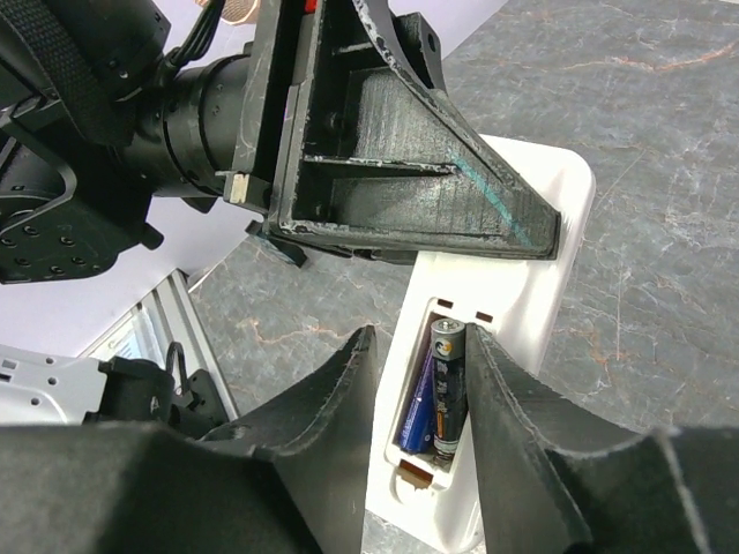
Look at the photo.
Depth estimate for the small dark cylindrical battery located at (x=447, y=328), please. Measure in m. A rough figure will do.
~0.15 metres.
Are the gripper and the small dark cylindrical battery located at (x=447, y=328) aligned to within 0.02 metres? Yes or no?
Yes.
